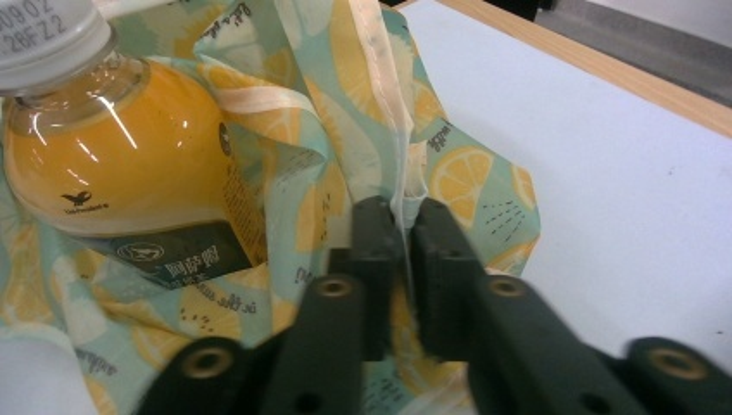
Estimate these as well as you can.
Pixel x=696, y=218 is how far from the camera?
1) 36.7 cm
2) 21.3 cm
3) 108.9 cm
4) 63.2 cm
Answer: 2
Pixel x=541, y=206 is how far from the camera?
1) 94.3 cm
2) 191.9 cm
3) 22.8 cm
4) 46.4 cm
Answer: 3
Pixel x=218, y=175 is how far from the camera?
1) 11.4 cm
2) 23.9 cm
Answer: 1
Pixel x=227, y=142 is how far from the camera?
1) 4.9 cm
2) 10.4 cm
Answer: 2
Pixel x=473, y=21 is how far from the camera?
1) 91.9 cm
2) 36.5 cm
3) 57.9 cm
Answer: 2
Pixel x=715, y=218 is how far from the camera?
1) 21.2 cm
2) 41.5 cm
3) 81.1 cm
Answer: 1
